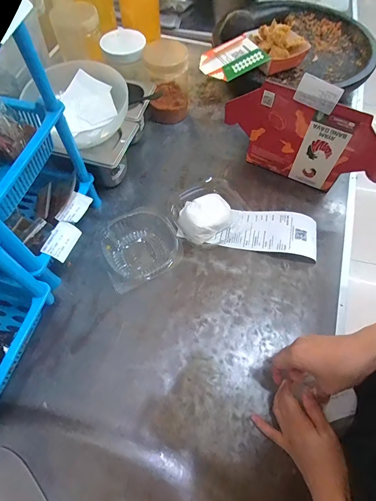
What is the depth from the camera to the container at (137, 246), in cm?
49.9
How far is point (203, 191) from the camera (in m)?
0.504
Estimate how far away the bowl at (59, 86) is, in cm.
49.3
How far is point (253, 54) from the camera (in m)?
0.598
